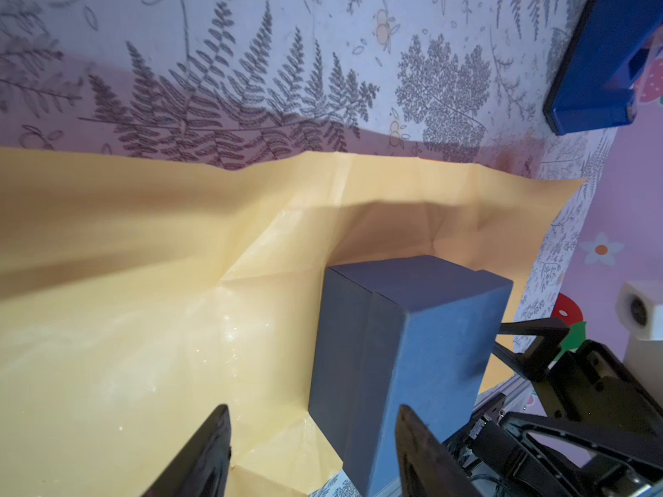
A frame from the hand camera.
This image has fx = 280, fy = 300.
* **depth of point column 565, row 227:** 19 inches
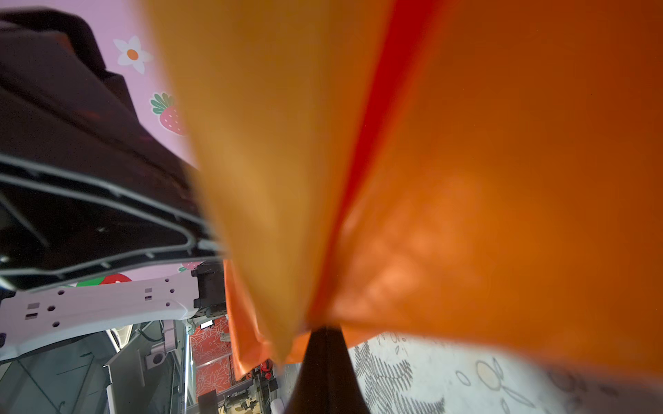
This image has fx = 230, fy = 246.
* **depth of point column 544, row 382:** 3 inches
